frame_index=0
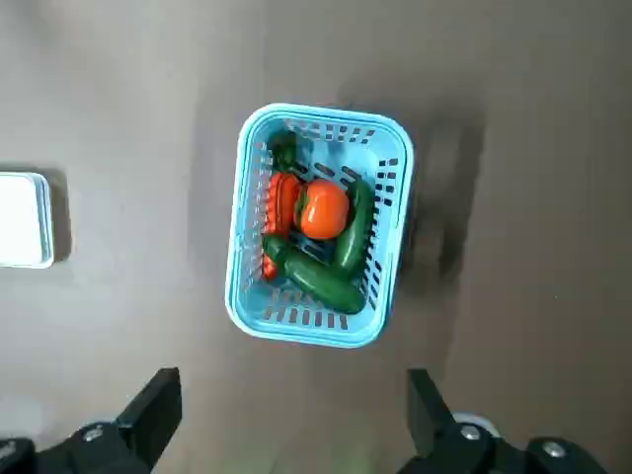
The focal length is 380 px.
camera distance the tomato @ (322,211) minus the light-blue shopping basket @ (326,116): 3.3 inches
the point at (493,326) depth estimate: 24.3 inches
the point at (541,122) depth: 22.2 inches
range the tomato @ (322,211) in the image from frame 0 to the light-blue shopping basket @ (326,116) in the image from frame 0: 5.2 inches
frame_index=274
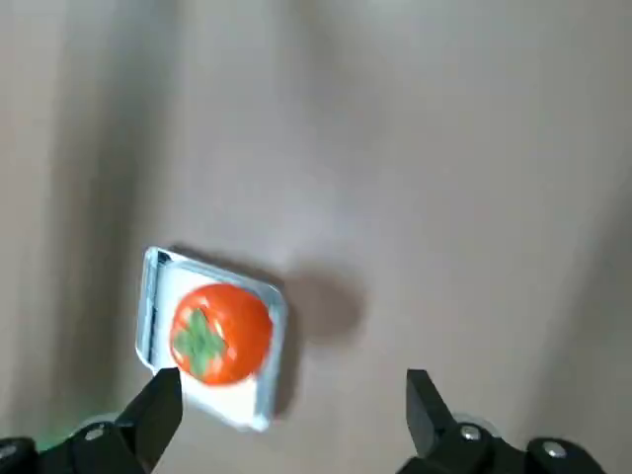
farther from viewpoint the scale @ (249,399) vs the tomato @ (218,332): the scale
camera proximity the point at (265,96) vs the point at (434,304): the point at (434,304)
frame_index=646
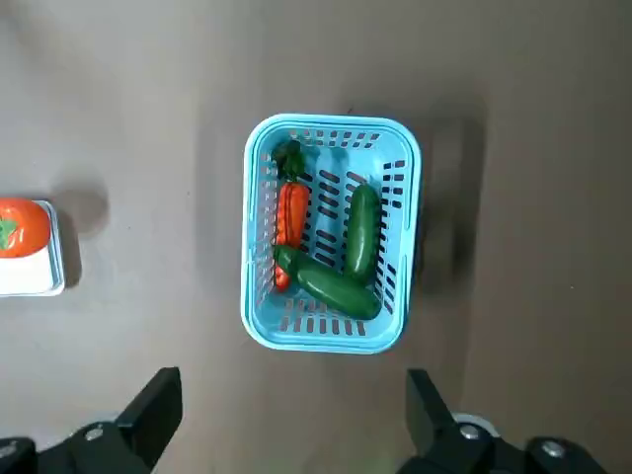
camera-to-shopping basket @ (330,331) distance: 19.0 inches
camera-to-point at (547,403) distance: 24.8 inches
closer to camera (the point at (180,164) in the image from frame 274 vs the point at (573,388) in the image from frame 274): the point at (573,388) in the image from frame 274
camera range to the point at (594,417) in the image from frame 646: 24.9 inches
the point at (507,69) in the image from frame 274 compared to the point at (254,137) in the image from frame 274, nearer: the point at (507,69) in the image from frame 274
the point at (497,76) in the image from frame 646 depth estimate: 21.9 inches
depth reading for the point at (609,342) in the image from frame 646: 24.2 inches
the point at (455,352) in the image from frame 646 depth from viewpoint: 24.4 inches
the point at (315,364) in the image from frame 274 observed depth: 15.3 inches
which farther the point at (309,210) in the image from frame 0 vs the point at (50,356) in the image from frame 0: the point at (50,356) in the image from frame 0
